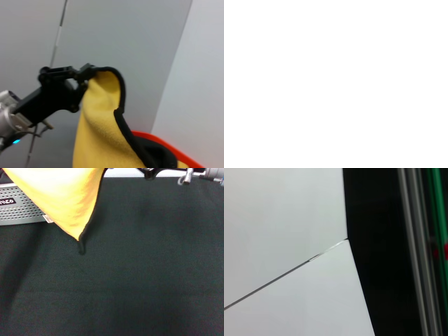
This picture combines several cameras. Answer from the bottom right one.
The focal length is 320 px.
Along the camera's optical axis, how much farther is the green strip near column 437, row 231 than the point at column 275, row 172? 1.42 meters
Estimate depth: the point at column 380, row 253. 2.63 meters
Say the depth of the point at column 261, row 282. 0.61 meters
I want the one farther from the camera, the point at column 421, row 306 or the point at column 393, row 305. the point at column 393, row 305
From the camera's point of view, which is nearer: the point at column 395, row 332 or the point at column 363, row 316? the point at column 363, row 316
